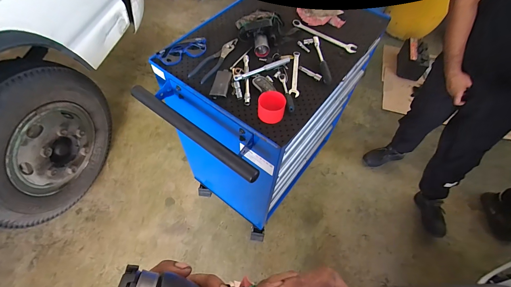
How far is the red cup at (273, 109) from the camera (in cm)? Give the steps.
Edge pixels: (271, 90), (271, 124)
True size across the view: about 8.3 cm
Size in the image = 124 - 90 = 34 px
Focal length: about 260 px
Distance = focal length * true size / size in the image = 260 * 8.3 / 34 = 63.5 cm
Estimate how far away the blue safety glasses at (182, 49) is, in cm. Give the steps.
Edge pixels: (155, 57), (206, 40)
True size across the view: about 15.8 cm
Size in the image = sqrt((206 - 155)^2 + (57 - 40)^2) = 54 px
Distance = focal length * true size / size in the image = 260 * 15.8 / 54 = 76.1 cm
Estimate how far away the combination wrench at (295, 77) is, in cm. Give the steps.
Edge pixels: (295, 51), (294, 97)
True size across the view: about 13.2 cm
Size in the image = sqrt((295 - 294)^2 + (97 - 51)^2) = 46 px
Distance = focal length * true size / size in the image = 260 * 13.2 / 46 = 74.6 cm
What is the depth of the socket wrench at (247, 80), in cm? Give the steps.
Edge pixels: (246, 54), (247, 105)
True size across the view: about 14.0 cm
Size in the image = sqrt((247 - 246)^2 + (105 - 54)^2) = 51 px
Distance = focal length * true size / size in the image = 260 * 14.0 / 51 = 71.4 cm
